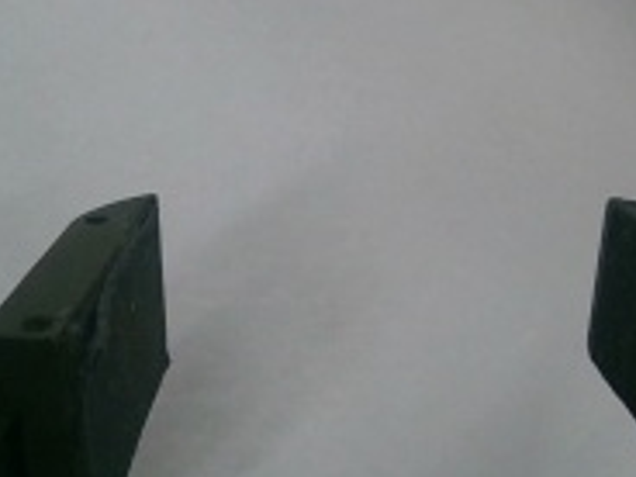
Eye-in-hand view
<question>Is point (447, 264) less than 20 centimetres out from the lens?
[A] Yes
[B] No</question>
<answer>[A] Yes</answer>
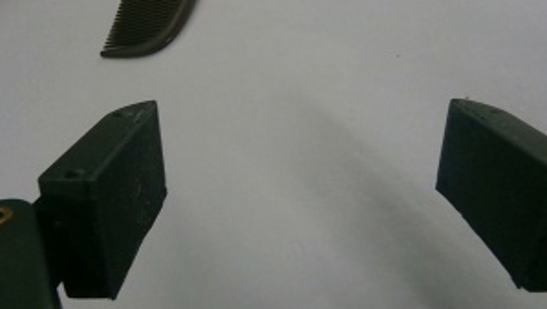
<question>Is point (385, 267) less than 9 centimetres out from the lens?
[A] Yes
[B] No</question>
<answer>[B] No</answer>
